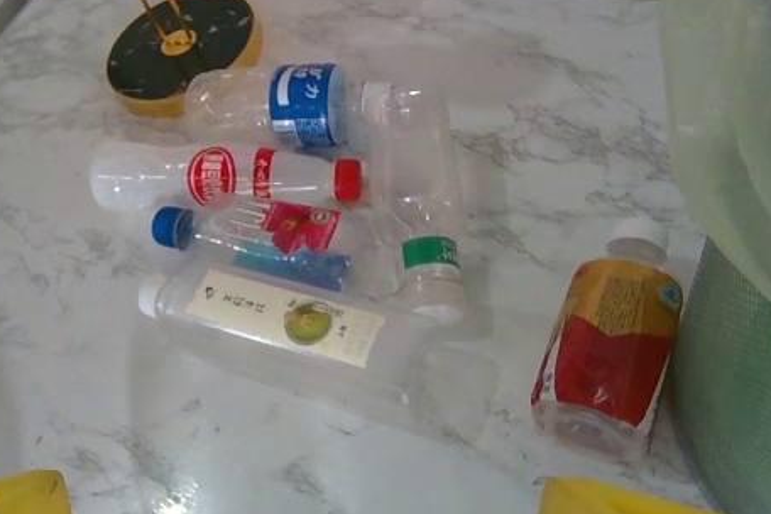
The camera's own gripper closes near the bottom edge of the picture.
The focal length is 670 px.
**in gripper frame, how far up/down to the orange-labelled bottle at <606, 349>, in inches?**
Down: 4.4 in

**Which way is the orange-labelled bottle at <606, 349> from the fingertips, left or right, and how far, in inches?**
Right: 5.9 in

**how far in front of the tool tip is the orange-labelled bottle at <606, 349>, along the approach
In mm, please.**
Roughly 214 mm

